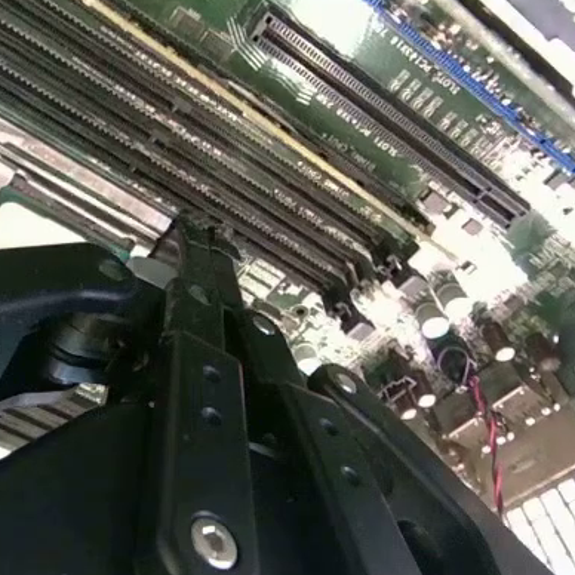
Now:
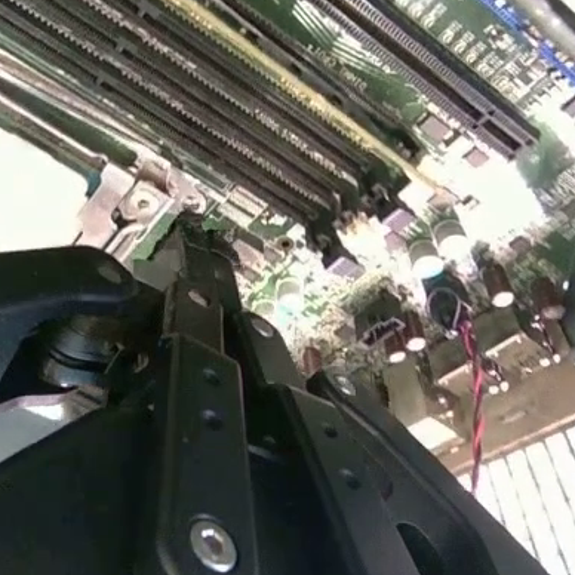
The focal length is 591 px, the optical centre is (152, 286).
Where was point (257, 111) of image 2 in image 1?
[276, 192]
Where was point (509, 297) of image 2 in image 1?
[510, 351]
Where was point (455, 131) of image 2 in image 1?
[454, 205]
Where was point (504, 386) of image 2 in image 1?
[510, 436]
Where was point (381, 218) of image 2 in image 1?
[397, 285]
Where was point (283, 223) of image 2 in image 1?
[299, 292]
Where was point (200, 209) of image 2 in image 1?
hidden
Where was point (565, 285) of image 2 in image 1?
[555, 338]
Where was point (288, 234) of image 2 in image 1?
[303, 303]
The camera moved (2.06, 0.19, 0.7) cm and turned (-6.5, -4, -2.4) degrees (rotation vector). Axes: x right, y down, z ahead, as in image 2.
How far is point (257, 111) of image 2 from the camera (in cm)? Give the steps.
In image 1: (276, 192)
Lens distortion: small
Without the rotation = (276, 192) rotated by (6.5, 4, 2.4) degrees = (329, 126)
Parallax in x = 329 - 257 = 72 px
Pixels from centre = 329 - 152 = 177 px
Depth = (focal length * move right - pixels from centre * move ahead) / parallax = (591 * 2.06 - 177 * 0.7) / 72 = (1217.46 - 123.9) / 72 = 1093.56 / 72 = 15.2 cm
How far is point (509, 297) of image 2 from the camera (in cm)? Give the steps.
In image 1: (510, 351)
Lens distortion: small
Without the rotation = (510, 351) rotated by (6.5, 4, 2.4) degrees = (564, 301)
Parallax in x = 564 - 509 = 55 px
Pixels from centre = 564 - 152 = 412 px
Depth = (focal length * move right - pixels from centre * move ahead) / parallax = (591 * 2.06 - 412 * 0.7) / 55 = (1217.46 - 288.4) / 55 = 929.06 / 55 = 16.9 cm
